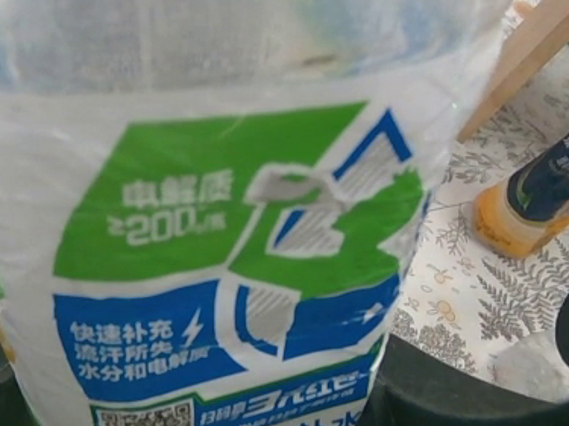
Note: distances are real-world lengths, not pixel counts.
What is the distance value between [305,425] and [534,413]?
34 millimetres

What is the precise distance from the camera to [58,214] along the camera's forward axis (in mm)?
44

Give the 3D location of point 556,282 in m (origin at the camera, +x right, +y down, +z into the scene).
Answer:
(0.221, 0.057, 0.524)

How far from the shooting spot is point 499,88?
523 mm

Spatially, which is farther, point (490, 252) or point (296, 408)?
point (490, 252)

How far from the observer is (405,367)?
8.6 cm

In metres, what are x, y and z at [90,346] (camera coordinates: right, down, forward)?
(-0.018, 0.013, 0.054)

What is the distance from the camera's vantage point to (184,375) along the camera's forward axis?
0.196 ft

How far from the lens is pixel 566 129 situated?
64.8 centimetres

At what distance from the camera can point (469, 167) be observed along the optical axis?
1.841 feet

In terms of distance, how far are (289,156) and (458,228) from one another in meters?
0.490

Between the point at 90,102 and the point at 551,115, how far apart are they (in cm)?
68.1

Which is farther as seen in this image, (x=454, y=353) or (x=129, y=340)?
(x=454, y=353)

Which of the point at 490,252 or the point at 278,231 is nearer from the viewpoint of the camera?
the point at 278,231

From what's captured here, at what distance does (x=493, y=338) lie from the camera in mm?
468

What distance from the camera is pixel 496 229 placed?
19.37 inches

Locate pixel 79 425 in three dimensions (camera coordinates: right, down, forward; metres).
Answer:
(-0.023, 0.024, 0.064)

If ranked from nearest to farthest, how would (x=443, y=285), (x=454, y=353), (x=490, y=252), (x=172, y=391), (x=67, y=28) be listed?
(x=67, y=28) → (x=172, y=391) → (x=454, y=353) → (x=443, y=285) → (x=490, y=252)

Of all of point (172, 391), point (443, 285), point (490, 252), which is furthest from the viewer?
point (490, 252)

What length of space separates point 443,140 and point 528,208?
444mm

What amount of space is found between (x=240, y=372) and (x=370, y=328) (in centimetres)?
1.5

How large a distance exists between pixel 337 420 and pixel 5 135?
2.22 inches

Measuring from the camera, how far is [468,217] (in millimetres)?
526
